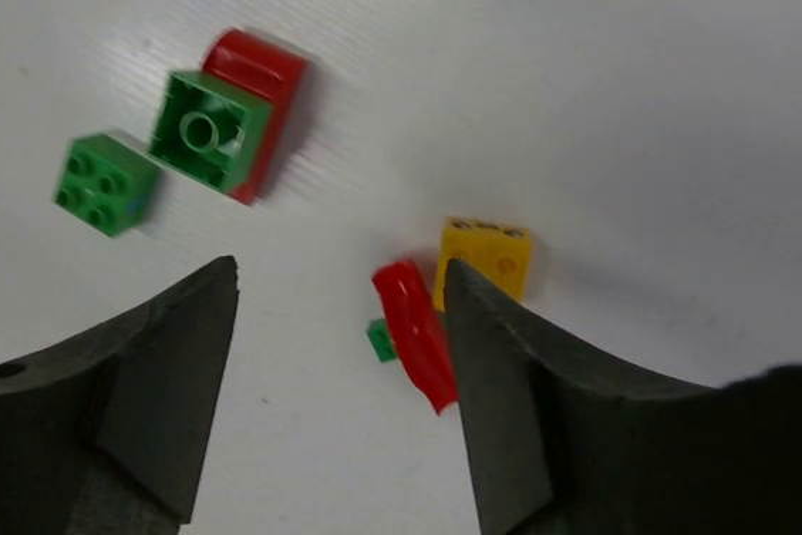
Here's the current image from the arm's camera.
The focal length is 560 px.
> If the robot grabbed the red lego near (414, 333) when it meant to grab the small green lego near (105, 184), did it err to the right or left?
right
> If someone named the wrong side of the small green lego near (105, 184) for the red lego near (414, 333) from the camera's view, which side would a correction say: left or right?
right
